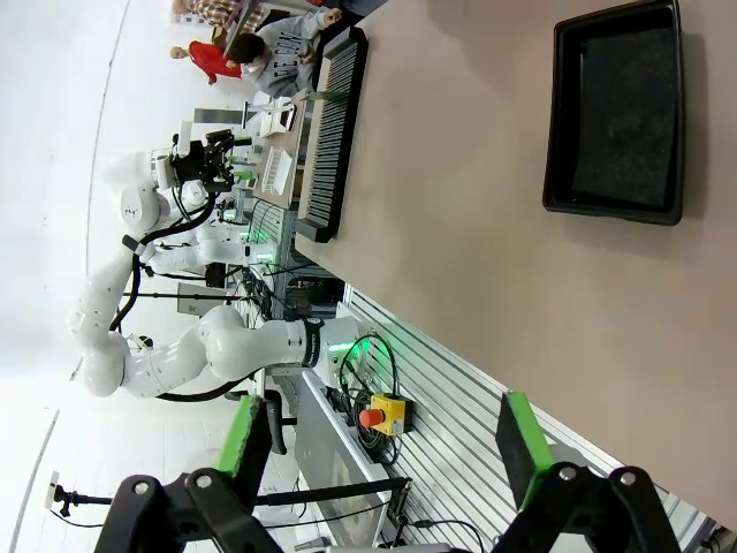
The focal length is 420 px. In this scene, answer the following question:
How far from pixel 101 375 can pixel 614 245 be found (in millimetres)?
988

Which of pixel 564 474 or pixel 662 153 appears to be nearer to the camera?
pixel 564 474

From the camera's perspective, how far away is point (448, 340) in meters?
0.513

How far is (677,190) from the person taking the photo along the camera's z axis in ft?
0.752

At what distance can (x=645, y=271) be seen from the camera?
276 millimetres

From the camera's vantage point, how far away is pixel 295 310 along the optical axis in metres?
2.401

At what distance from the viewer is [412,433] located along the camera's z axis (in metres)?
0.835

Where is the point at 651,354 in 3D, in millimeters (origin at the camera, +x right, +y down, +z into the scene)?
(218, 54, 267)

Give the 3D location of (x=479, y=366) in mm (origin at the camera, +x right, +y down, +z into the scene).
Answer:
(125, 94, 456)

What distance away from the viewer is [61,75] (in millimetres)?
3325

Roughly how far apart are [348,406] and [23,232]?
5.036 metres

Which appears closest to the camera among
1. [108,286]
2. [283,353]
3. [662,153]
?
[662,153]

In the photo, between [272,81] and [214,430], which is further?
[214,430]

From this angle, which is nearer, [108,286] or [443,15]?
[443,15]

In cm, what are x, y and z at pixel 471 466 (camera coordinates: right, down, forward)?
(17.7, 31.8, 66.4)

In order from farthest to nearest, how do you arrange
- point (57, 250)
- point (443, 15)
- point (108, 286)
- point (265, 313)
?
point (57, 250) → point (265, 313) → point (108, 286) → point (443, 15)

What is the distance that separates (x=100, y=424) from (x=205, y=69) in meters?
3.998

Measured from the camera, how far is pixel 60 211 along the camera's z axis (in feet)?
12.900

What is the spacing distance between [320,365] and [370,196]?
0.497m

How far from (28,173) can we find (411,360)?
16.806 ft

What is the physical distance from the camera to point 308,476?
1275mm

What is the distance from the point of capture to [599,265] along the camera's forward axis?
0.318 meters

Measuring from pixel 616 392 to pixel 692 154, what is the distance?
199 mm
